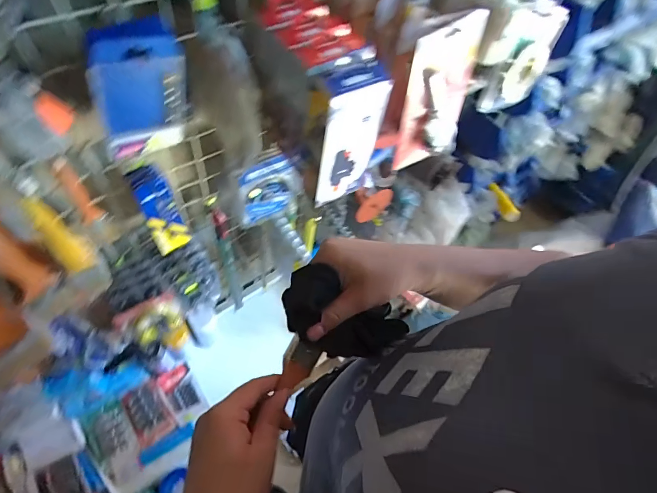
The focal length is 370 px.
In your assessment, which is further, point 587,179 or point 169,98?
point 587,179

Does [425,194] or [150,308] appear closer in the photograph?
[150,308]

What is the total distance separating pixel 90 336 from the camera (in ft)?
2.170

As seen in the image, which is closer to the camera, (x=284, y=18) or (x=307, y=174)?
(x=284, y=18)

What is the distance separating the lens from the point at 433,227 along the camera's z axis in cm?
112.6

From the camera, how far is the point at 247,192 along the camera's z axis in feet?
2.254

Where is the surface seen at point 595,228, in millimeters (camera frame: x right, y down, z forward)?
(935, -61, 1371)

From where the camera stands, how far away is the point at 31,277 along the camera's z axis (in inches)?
18.24

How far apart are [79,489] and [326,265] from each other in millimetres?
880

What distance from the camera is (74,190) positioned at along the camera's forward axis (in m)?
0.492

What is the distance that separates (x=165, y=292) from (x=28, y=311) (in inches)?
8.77

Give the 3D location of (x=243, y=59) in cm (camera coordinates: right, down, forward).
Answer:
(-10.7, -23.2, 45.5)

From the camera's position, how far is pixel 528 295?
0.901ft

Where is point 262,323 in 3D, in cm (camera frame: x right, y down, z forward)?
(-20.5, 23.9, 112.5)

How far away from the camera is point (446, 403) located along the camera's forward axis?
23.7 cm

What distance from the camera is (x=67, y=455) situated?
0.800 meters

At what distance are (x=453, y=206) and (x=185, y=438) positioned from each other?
0.952 m

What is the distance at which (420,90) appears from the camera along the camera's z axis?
1.824 feet

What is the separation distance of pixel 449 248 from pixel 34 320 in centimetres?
54.9

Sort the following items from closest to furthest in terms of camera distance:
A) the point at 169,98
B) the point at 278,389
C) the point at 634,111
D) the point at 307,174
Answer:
the point at 278,389 < the point at 169,98 < the point at 307,174 < the point at 634,111

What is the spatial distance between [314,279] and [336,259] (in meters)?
0.031

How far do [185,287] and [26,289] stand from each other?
0.855ft

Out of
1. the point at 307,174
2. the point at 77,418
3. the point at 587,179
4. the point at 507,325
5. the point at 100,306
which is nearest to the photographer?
the point at 507,325
